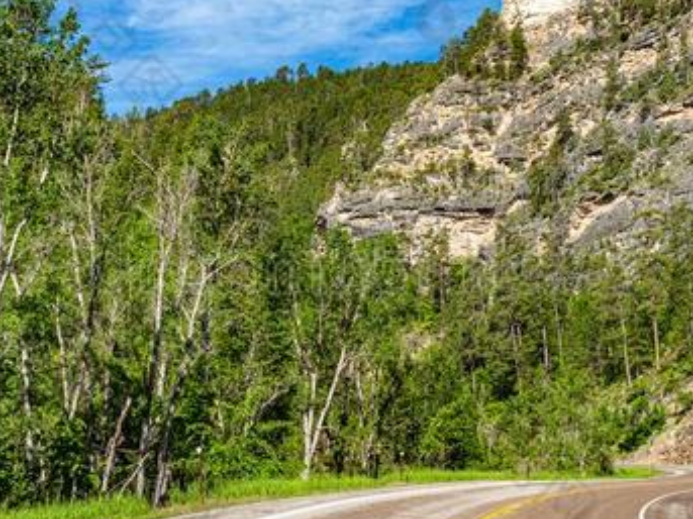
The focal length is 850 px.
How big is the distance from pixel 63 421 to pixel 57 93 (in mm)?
9353

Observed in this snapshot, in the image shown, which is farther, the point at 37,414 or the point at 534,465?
the point at 534,465

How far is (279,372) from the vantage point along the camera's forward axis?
3864 cm

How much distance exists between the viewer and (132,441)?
3134cm

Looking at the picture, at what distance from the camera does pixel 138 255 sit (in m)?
29.8

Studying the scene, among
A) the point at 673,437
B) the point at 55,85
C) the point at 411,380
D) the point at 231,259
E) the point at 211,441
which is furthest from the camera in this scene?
the point at 673,437

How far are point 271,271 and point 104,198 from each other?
15.3 meters

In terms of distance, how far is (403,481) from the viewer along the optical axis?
32852 mm

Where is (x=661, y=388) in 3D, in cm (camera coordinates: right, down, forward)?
(2780, 1141, 7667)

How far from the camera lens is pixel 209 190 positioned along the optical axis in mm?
28880

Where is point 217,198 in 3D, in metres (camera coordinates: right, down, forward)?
(-4.47, -2.09, 29.02)

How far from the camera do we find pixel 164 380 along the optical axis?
29.7m

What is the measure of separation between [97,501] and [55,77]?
11.0m

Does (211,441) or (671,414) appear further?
(671,414)

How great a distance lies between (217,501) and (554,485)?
18801 millimetres

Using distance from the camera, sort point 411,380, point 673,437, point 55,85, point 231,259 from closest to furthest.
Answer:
point 55,85 < point 231,259 < point 411,380 < point 673,437

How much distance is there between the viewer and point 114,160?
2297 centimetres

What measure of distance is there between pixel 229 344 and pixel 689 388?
48741mm

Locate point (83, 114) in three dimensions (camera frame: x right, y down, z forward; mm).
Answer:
(-7018, -3883, 22324)

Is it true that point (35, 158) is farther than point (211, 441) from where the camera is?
No

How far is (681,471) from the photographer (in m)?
53.2

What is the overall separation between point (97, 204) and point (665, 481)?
101 feet

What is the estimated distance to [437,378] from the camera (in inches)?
2457
